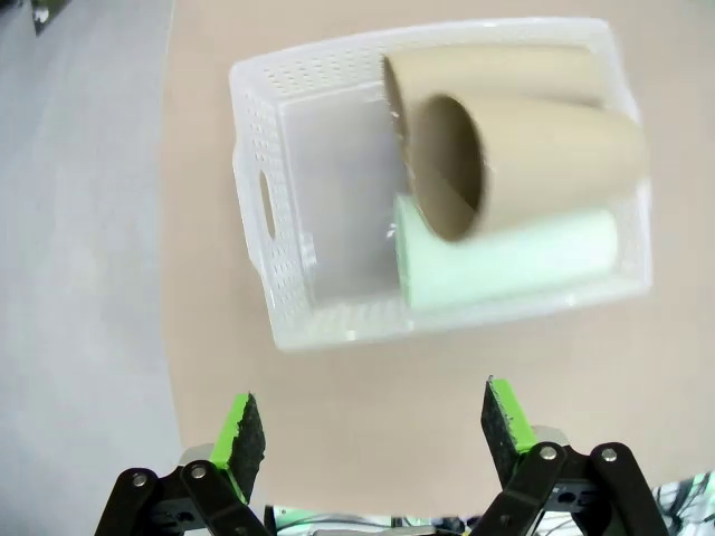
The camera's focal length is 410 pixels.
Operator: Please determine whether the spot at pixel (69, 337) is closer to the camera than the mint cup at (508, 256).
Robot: No.
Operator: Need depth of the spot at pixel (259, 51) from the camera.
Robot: Approximately 32.9 centimeters.
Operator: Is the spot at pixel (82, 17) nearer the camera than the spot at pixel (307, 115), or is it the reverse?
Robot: The spot at pixel (307, 115).
